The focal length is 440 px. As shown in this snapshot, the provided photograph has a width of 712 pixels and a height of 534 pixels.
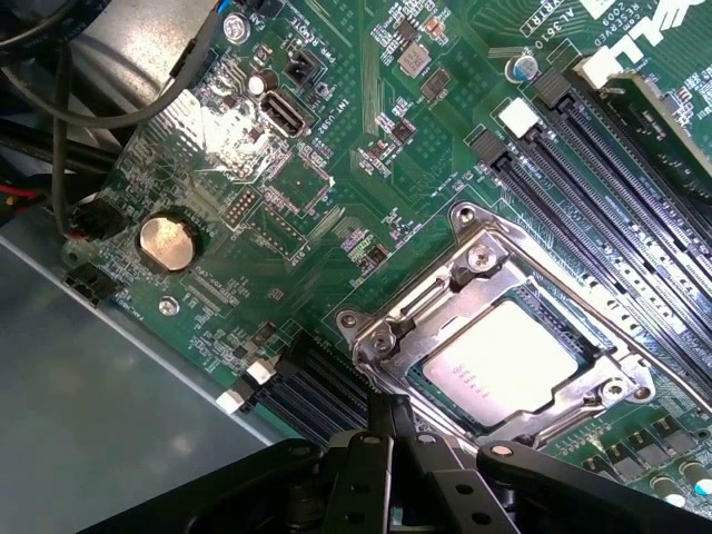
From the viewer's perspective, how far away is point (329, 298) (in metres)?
0.160

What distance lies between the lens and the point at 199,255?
15.8 centimetres

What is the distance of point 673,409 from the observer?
0.161 m

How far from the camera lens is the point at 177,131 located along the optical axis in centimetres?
14.2

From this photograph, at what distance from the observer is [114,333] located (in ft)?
0.551

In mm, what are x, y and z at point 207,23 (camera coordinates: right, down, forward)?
(-36, -60, 104)

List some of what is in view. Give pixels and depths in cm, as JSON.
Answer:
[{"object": "cpu", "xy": [502, 362], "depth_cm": 15.2}, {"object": "round coin battery", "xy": [164, 239], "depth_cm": 15.4}]

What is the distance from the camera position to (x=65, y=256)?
0.167m

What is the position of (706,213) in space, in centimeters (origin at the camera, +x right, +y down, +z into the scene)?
(9.6, -1.6, 11.8)

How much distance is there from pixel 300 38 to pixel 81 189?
0.093m

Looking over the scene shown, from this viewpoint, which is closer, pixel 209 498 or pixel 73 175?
pixel 209 498

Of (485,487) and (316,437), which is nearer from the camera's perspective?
(485,487)

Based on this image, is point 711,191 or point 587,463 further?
point 587,463

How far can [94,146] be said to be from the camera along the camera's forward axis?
0.164 meters

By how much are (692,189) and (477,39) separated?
70 millimetres

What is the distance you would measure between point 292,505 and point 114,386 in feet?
0.339

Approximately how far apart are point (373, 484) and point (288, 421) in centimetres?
10.1

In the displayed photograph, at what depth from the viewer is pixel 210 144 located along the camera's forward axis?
14.3 centimetres
